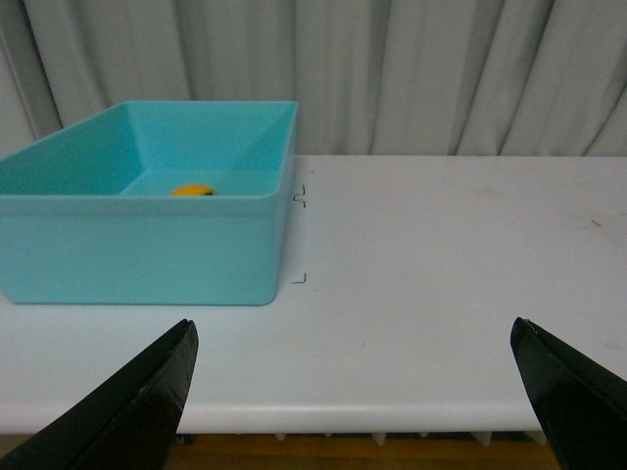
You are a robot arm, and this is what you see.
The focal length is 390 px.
The turquoise bin @ (147, 240) is at a depth of 11.9 in.
For the fingers to line up with the turquoise bin @ (147, 240), the hand should shift 5.4 in to the left.
